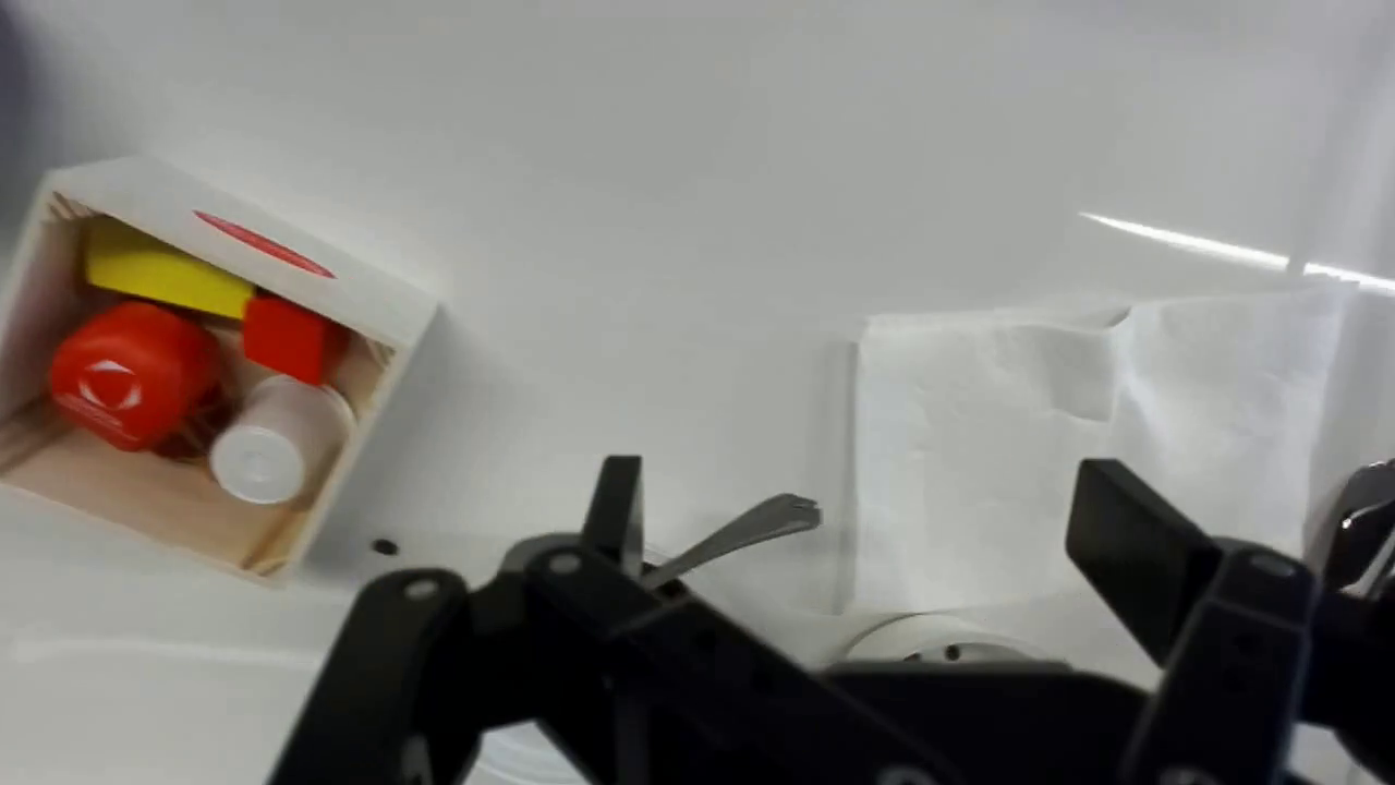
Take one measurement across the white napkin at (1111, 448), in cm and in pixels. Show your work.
Actual size ≈ 26.9 cm
Edges: (856, 467), (1319, 434)
Apparent size = √((1319 - 856)² + (467 - 434)²) = 464 px
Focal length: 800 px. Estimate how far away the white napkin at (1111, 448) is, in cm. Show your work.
Distance = focal length · actual size / apparent size = 800 · 26.9 / 464 = 46.4 cm
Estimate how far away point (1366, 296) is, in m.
0.425
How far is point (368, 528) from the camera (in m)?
0.409
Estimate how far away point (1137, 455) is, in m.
0.440
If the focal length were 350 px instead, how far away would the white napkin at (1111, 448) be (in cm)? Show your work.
Distance = focal length · actual size / apparent size = 350 · 26.9 / 464 = 20.3 cm
